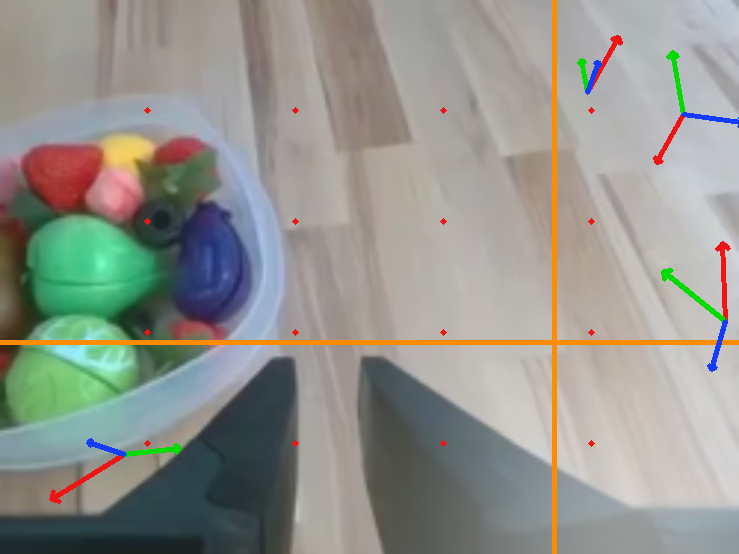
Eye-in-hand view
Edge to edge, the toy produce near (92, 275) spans 6.0 cm.
